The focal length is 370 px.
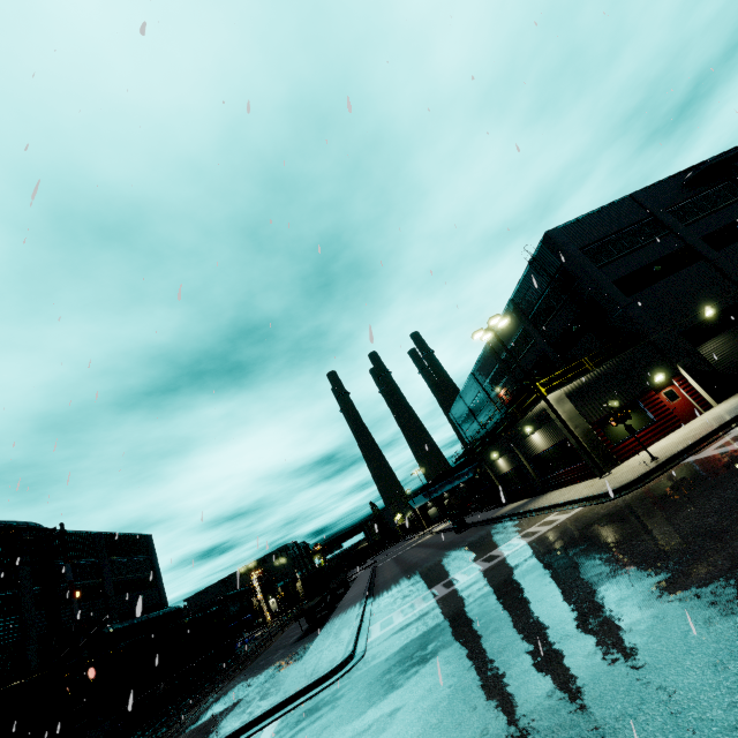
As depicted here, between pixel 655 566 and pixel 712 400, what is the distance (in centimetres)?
1969

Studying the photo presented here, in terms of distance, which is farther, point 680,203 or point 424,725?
point 680,203

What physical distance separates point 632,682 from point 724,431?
1466 cm

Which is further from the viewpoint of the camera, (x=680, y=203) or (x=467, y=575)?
(x=680, y=203)

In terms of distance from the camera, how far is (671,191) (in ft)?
92.6

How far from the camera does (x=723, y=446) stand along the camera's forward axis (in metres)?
12.8

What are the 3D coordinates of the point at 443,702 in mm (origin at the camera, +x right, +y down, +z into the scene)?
(1331, 5976, 6605)

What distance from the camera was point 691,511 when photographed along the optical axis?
8.77 meters

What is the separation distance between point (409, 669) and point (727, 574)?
277 inches

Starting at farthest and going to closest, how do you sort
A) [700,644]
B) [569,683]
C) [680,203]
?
1. [680,203]
2. [569,683]
3. [700,644]

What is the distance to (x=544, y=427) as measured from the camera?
23.2 meters

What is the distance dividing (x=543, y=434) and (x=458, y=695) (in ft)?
64.7

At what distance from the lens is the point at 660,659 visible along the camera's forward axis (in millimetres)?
4664

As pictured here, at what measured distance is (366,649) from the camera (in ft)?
43.1

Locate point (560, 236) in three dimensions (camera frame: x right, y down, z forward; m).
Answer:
(13.69, -9.41, 26.31)

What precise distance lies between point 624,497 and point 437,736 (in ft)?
37.9

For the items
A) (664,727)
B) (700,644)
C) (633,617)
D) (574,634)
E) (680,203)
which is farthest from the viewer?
(680,203)

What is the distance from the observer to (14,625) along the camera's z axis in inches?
892

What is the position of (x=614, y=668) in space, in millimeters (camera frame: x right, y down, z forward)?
(3305, 4036, 4977)

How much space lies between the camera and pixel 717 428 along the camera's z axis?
1485cm

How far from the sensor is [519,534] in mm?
18156

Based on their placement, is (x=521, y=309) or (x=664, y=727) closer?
(x=664, y=727)

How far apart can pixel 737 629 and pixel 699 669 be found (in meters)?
0.79
